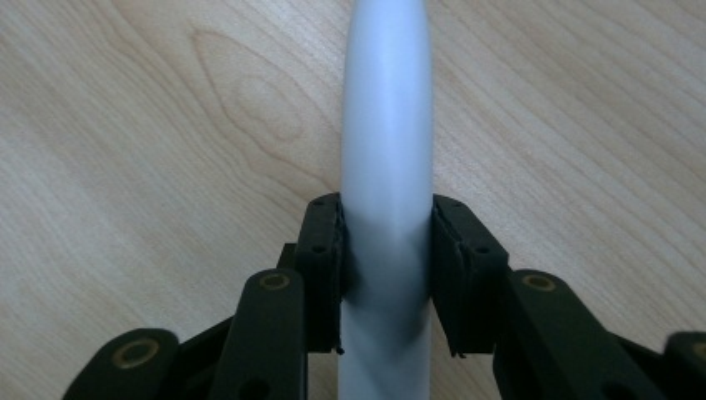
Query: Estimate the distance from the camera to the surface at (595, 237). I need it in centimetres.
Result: ~11cm.
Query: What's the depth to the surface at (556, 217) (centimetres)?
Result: ~11cm.
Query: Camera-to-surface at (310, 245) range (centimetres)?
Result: ~7cm.
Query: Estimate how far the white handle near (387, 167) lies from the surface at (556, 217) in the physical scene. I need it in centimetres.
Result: ~6cm.
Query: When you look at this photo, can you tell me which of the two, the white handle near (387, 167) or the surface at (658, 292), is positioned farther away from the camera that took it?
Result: The surface at (658, 292).
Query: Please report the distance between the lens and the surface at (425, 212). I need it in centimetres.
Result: ~9cm.
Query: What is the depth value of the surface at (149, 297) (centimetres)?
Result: ~11cm.
